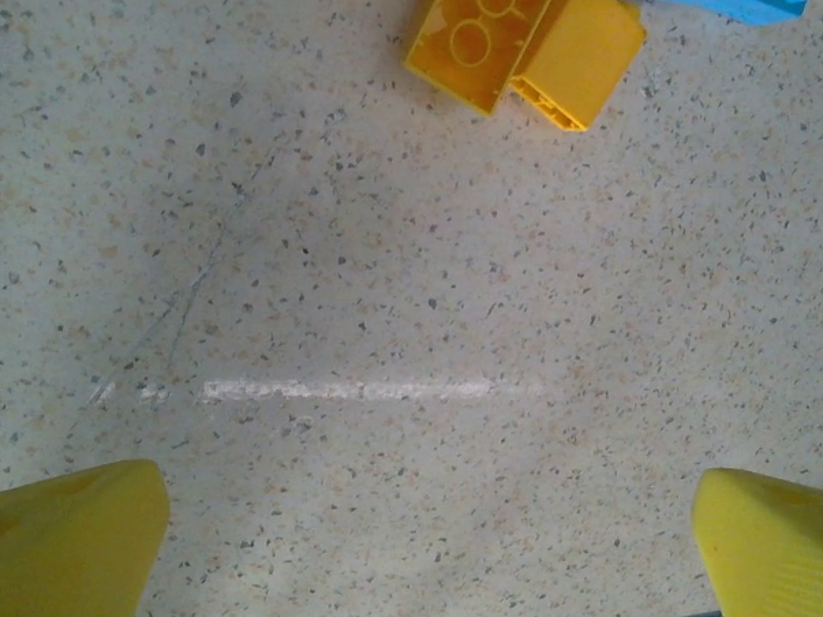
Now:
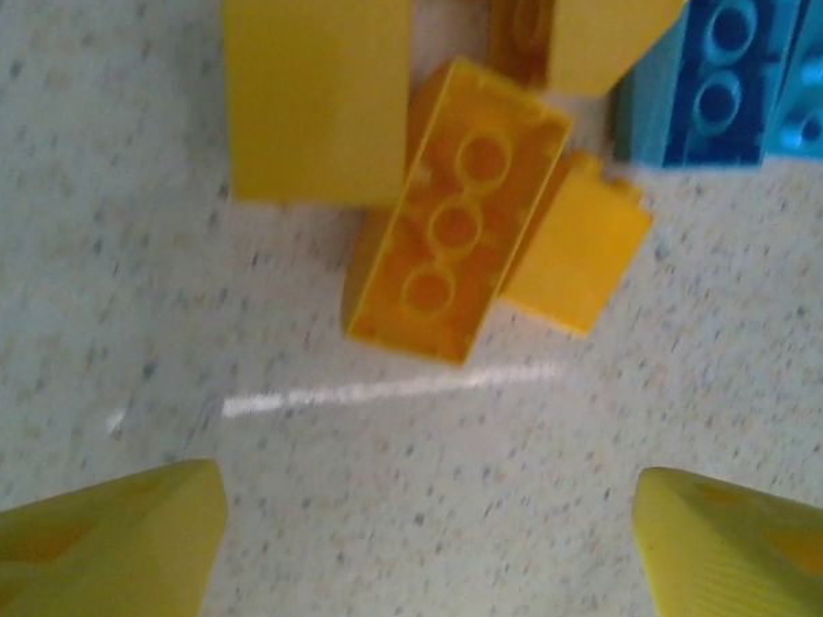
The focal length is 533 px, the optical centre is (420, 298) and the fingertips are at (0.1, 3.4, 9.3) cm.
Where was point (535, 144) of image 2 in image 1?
out of view
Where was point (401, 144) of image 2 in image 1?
out of view
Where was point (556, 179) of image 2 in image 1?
out of view
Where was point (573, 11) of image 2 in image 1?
out of view
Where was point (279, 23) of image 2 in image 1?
out of view
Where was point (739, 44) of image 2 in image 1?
out of view
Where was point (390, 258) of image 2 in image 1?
[444, 7]
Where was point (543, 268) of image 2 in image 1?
[558, 57]
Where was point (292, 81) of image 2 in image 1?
out of view
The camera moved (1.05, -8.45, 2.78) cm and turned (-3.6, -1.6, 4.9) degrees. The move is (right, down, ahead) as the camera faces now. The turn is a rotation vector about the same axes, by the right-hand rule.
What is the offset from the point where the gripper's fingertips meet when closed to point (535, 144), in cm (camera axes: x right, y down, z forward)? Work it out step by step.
Same point in image 1: out of view, so can't triangulate
Estimated depth ≈ 11.8 cm
Right of the camera = (x - centre x) * depth / focal length = (535 - 420) * 11.8 / 533 = 2.5 cm
Down from the camera = (y - centre y) * depth / focal length = (144 - 298) * 11.8 / 533 = -3.4 cm
From the fingertips = (right, down, depth) - fingertips = (2.5, -3.4, 11.8) - (0.1, 3.4, 9.3) = (2.4, -6.8, 2.5) cm
Between the fingers? no
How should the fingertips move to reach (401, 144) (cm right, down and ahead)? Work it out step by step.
Same point in image 1: out of view, so can't triangulate
Estimated depth ≈ 9.9 cm
Right of the camera = (x - centre x) * depth / focal length = (401 - 420) * 9.9 / 533 = -0.4 cm
Down from the camera = (y - centre y) * depth / focal length = (144 - 298) * 9.9 / 533 = -2.9 cm
From the fingertips = (right, down, depth) - fingertips = (-0.4, -2.9, 9.9) - (0.1, 3.4, 9.3) = (-0.5, -6.3, 0.6) cm
Between the fingers? no
